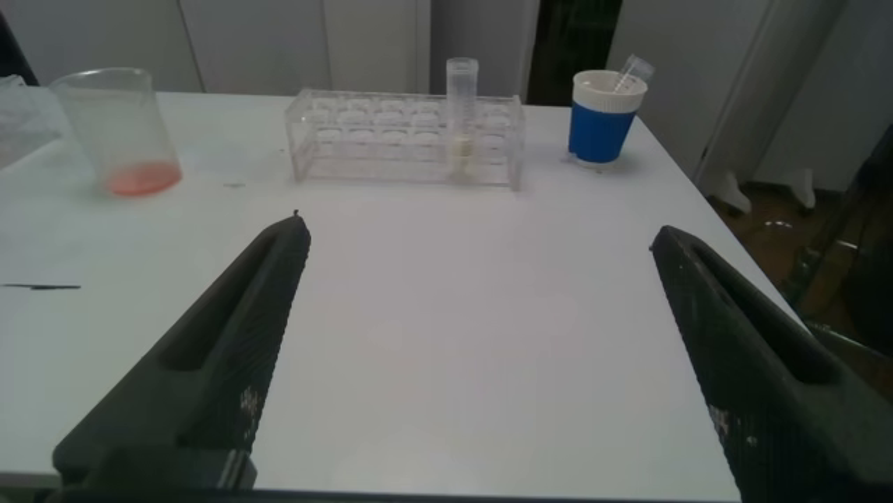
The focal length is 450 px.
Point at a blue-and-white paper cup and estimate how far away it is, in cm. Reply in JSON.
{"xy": [603, 112], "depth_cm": 47.6}
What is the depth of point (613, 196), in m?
0.47
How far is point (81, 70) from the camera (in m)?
1.27
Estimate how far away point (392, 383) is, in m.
0.29
